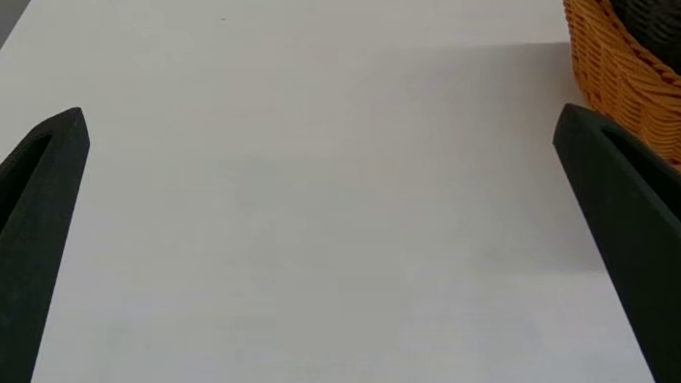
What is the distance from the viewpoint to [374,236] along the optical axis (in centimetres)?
35.5

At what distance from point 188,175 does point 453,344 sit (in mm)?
184

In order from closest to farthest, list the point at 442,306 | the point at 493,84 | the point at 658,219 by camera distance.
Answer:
the point at 658,219, the point at 442,306, the point at 493,84

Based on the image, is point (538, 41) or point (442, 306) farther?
point (538, 41)

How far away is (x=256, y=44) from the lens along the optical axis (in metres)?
0.48

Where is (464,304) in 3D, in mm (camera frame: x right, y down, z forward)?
(62, 57, 328)

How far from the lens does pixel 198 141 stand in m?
0.40

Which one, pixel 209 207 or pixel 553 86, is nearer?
pixel 209 207

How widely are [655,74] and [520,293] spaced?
0.13m

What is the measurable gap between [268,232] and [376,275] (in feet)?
0.21

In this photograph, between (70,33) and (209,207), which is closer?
(209,207)

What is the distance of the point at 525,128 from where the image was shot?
16.60 inches

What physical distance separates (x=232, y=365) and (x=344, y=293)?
0.223 ft

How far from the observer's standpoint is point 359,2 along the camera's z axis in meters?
0.53

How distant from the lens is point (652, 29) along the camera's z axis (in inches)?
12.96

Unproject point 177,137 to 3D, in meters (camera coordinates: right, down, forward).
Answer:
(-0.108, -0.035, 0.404)

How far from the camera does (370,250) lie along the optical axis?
348 millimetres

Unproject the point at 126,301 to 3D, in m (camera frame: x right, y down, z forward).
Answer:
(-0.112, 0.057, 0.320)

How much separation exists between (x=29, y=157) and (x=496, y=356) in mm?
259

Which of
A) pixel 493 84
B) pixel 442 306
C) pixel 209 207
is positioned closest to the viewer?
pixel 442 306

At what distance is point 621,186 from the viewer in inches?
4.11

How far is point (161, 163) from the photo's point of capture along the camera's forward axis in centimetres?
38.8

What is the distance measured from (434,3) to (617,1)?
0.630ft
